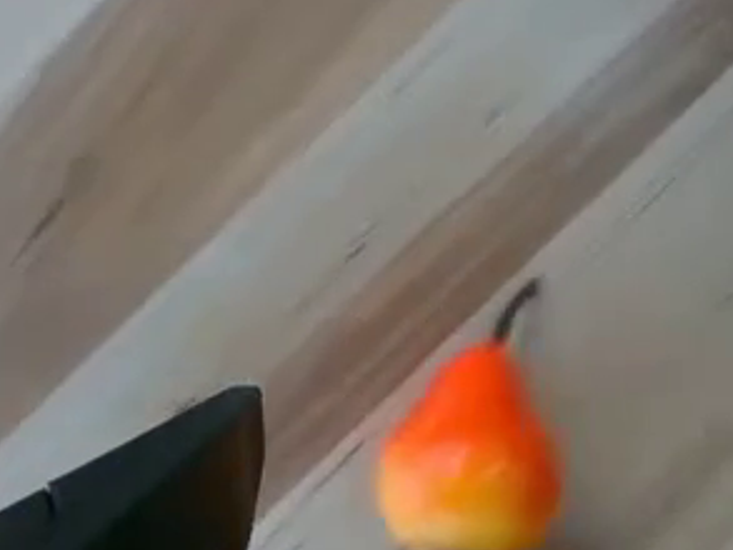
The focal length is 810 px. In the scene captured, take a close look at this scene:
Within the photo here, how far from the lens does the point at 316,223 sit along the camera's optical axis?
0.495ft

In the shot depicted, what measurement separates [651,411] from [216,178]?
9.4 cm

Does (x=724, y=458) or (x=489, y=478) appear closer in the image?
(x=489, y=478)

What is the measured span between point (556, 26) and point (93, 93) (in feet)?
0.278

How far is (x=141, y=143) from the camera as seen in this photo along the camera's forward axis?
0.491 ft

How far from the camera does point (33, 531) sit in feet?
0.224

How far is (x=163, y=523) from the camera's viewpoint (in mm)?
78

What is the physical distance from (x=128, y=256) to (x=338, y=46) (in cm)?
5.4

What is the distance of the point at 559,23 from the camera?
14.8 cm

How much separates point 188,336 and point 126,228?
0.022m

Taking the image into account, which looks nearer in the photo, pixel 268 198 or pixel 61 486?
pixel 61 486

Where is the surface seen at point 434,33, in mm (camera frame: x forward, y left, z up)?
(148, -13, 44)

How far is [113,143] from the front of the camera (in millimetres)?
150

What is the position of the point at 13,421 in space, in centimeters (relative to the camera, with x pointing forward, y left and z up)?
(15.4, 6.5, -2.7)

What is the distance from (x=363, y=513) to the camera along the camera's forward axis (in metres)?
0.155

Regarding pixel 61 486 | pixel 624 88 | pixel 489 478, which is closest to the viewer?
pixel 61 486

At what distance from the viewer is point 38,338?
0.500ft

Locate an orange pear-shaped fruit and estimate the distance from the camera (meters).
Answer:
[471,461], 0.127 meters
